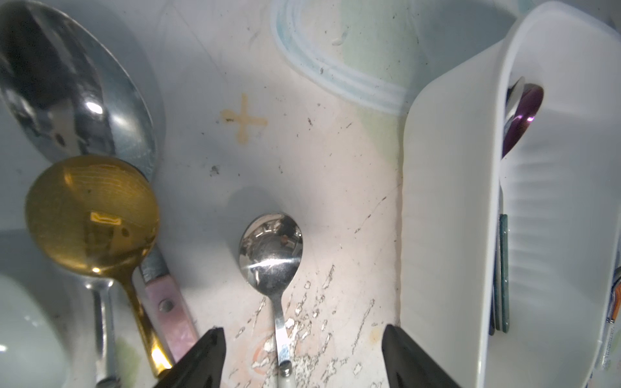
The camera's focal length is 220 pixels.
Determine how far the end effector tips are from the gold-bowled spoon at pixel (91, 204). Give it in mm.
97 millimeters
How big is the sideways gap from the hand to the silver spoon at pixel (270, 244), and which way (mm)?
left 17 millimeters
How far ahead of your fingertips is the silver spoon at pixel (270, 244), counting only the way the gripper faces (mm)?
23 millimeters
wrist view, how much up or down to line the jaws with the silver spoon at pixel (270, 244) (mm)?
up 23 millimeters
